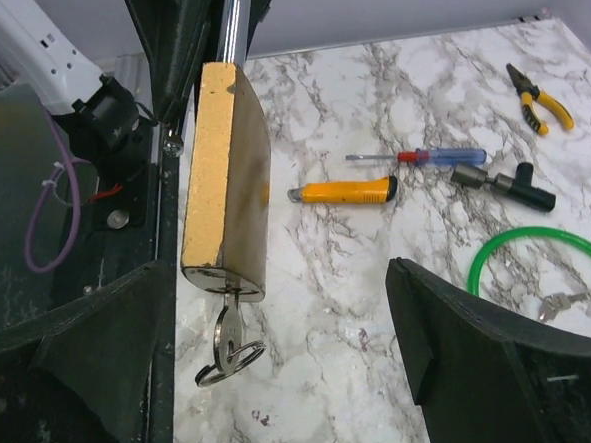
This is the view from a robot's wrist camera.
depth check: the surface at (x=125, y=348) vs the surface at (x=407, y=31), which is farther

The surface at (x=407, y=31).

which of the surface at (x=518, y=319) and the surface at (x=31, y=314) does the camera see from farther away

The surface at (x=31, y=314).

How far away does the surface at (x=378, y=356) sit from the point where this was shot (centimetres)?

42.0 cm.

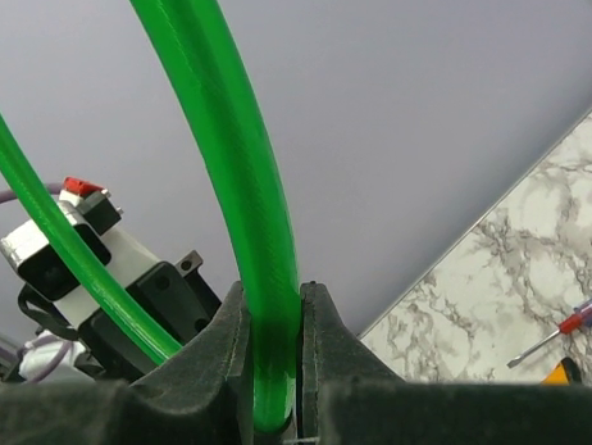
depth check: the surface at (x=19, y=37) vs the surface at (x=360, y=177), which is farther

The surface at (x=360, y=177).

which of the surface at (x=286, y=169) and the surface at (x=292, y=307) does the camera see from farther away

The surface at (x=286, y=169).

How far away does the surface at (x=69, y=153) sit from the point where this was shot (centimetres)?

74.4 cm.

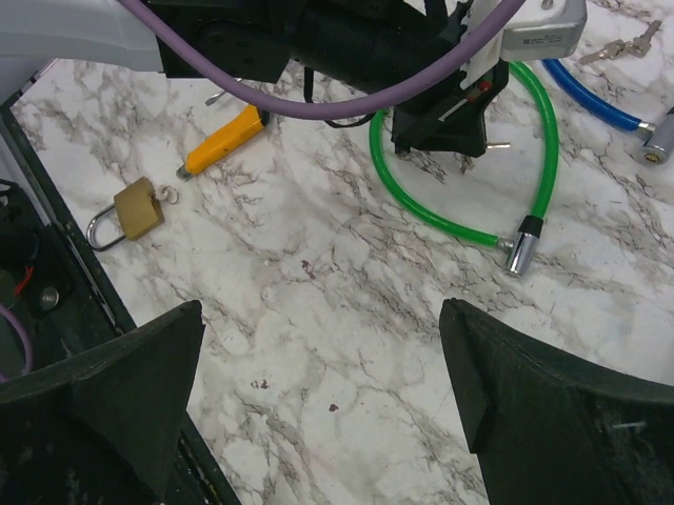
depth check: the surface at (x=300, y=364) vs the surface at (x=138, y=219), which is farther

The surface at (x=138, y=219).

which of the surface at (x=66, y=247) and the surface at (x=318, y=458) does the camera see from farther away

The surface at (x=66, y=247).

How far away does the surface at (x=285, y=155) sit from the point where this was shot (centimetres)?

48.5 cm.

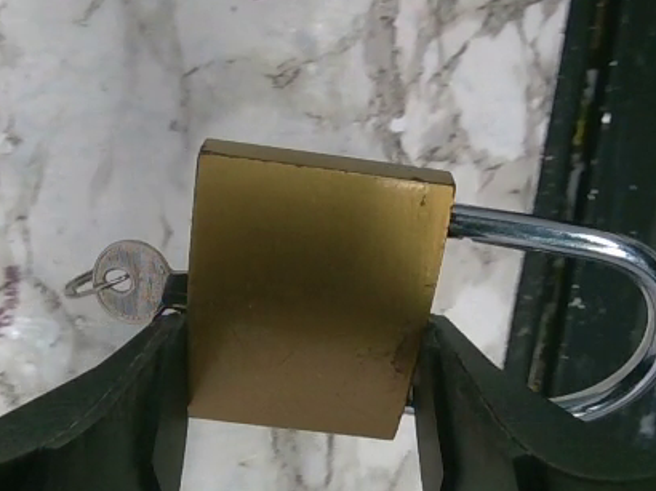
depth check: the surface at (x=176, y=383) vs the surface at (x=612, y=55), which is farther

The surface at (x=612, y=55).

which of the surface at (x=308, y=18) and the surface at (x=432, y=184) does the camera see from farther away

The surface at (x=308, y=18).

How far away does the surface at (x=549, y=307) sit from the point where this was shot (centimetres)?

29.7 cm.

